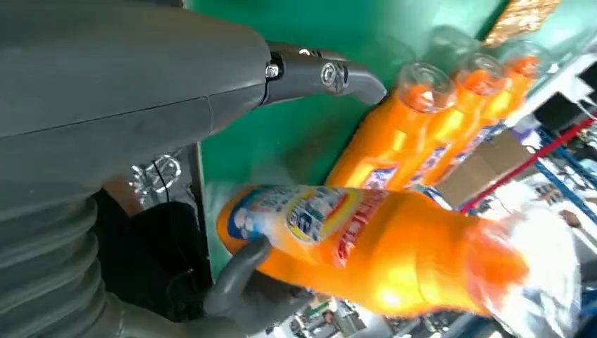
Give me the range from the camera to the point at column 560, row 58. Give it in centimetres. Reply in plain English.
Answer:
The point at column 560, row 58 appears at a camera distance of 57.5 centimetres.
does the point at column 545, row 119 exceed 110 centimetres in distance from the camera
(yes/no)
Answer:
No.
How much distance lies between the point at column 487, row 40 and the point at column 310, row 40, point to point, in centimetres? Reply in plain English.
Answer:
The 3D distance between the point at column 487, row 40 and the point at column 310, row 40 comes to 25.2 centimetres.
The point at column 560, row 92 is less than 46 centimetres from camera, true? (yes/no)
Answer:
No.
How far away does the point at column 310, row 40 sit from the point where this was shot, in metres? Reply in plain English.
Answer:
The point at column 310, row 40 lies at roughly 0.206 metres from the camera.
